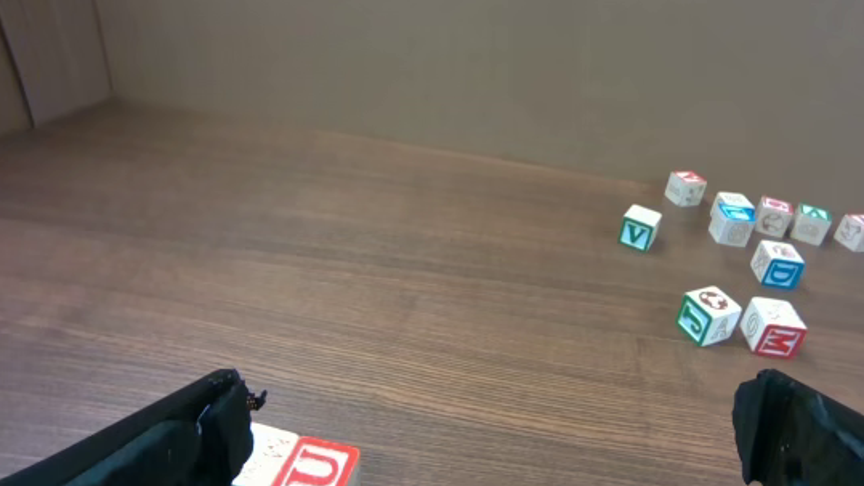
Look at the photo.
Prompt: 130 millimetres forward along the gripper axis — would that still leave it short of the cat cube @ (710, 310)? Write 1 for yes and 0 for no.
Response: 1

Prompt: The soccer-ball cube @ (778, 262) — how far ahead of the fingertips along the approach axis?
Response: 318 millimetres

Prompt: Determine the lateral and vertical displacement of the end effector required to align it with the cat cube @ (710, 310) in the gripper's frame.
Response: right by 149 millimetres, down by 154 millimetres

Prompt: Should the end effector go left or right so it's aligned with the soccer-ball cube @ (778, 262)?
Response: right

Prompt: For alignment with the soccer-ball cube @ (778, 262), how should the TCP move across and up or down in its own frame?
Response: right by 240 millimetres, down by 166 millimetres

